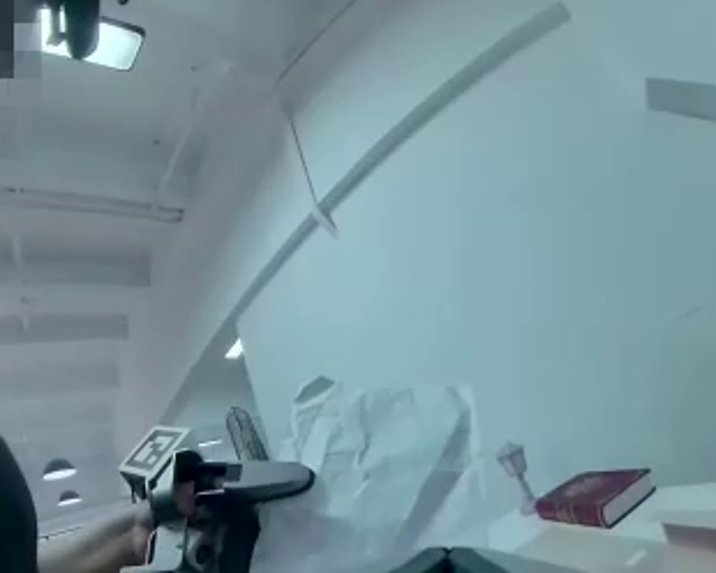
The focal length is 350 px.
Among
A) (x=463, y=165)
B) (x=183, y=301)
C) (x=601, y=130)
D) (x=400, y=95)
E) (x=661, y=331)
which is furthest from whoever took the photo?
(x=183, y=301)

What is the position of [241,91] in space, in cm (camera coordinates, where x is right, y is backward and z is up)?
(-75.1, -216.3, 120.7)

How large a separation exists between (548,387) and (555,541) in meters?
0.474

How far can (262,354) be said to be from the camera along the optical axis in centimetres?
196.9

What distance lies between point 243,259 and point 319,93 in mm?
983

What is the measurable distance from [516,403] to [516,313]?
10.61 inches

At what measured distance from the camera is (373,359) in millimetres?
1339

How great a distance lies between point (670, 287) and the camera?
636 mm

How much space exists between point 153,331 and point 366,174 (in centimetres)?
310.2

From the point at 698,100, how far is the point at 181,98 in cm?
264.8

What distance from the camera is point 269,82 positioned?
2.022 m

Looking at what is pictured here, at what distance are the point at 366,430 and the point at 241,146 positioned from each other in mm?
2375

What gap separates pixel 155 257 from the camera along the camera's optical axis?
3542 mm

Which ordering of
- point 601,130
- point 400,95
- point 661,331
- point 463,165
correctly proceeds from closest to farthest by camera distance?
1. point 661,331
2. point 601,130
3. point 463,165
4. point 400,95

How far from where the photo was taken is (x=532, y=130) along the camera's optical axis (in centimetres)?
97.1

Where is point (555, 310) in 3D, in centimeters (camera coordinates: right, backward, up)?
(53.3, -85.2, -5.0)

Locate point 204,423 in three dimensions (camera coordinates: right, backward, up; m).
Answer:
(-1.703, -3.579, -1.382)

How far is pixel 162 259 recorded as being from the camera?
10.991 feet

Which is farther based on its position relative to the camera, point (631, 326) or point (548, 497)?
point (631, 326)

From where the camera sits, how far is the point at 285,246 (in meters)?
1.805

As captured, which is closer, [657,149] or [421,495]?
[421,495]

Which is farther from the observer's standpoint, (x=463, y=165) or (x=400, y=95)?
(x=400, y=95)

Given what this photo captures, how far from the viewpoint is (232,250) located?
2.239 meters
